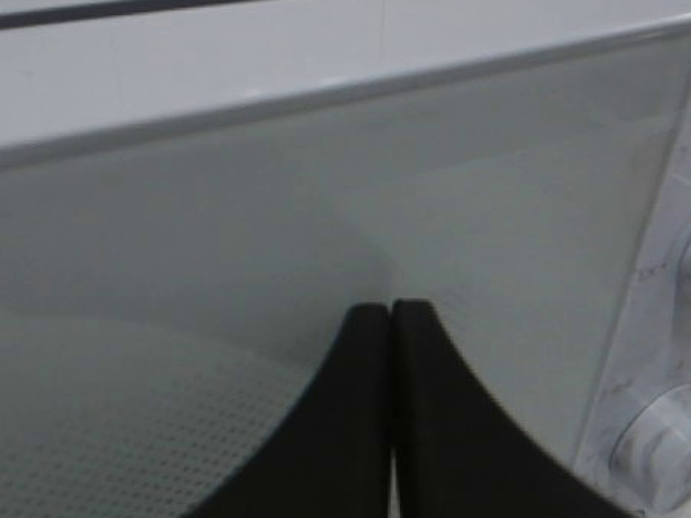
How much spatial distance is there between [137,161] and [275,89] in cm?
1.9

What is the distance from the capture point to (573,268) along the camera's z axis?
146 mm

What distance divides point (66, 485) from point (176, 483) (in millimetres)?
17

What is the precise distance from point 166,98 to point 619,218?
0.092 metres

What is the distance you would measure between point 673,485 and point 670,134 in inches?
4.97

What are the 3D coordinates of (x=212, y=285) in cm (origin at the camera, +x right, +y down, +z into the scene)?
(-1.8, 0.4, 10.6)

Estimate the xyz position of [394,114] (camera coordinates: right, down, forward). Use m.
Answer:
(0.007, -0.020, 0.104)

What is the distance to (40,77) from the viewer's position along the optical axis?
3.70 inches

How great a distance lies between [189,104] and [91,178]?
0.014 metres

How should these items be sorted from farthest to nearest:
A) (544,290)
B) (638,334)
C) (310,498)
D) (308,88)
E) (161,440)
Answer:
1. (638,334)
2. (544,290)
3. (161,440)
4. (308,88)
5. (310,498)

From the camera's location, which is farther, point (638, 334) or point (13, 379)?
point (638, 334)

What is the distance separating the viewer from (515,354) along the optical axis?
0.502 feet

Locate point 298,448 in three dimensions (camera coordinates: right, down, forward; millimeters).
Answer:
(-5, 20, 81)

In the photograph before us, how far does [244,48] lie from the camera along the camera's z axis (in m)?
0.103

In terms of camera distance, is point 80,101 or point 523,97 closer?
point 80,101

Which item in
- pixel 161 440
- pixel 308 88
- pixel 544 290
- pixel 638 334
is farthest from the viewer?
pixel 638 334

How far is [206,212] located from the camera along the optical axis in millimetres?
99

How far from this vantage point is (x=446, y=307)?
0.437ft

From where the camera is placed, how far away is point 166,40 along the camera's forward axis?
10.3cm

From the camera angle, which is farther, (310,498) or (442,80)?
(442,80)

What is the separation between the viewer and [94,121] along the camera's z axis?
87mm

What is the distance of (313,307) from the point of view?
118mm
